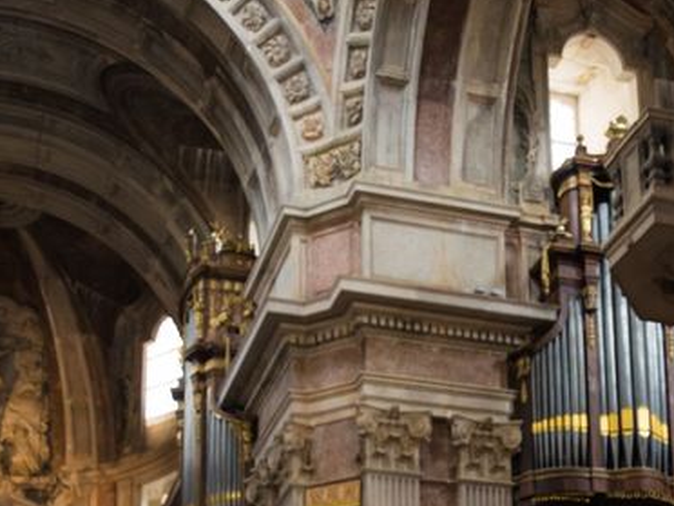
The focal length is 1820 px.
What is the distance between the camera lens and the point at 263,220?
23552 mm

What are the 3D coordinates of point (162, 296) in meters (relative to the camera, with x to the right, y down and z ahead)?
(-2.87, 0.71, 29.85)

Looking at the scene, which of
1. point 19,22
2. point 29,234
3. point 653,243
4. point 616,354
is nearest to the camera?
point 653,243

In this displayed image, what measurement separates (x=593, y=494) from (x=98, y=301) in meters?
14.2

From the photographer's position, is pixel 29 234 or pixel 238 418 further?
pixel 29 234

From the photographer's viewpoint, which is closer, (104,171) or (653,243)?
(653,243)

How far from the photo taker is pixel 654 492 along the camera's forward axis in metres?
20.2

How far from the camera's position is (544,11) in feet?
78.4

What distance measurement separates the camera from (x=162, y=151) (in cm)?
2723

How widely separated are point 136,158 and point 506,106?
25.4ft

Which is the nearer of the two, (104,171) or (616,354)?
(616,354)

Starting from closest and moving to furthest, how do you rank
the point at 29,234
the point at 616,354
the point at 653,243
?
1. the point at 653,243
2. the point at 616,354
3. the point at 29,234

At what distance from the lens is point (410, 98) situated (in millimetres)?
21702

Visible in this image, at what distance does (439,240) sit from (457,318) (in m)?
1.09

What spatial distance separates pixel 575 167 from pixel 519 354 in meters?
2.53

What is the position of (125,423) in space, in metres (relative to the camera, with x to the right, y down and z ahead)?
(-3.71, 2.99, 31.91)

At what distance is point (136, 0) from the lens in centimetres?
2355

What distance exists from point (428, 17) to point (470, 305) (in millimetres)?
3601

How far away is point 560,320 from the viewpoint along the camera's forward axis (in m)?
21.0

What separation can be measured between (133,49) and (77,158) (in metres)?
4.20

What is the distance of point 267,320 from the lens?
67.9ft

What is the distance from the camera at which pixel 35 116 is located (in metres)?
27.5

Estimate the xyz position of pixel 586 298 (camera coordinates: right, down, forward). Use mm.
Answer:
(2886, 527, 21248)
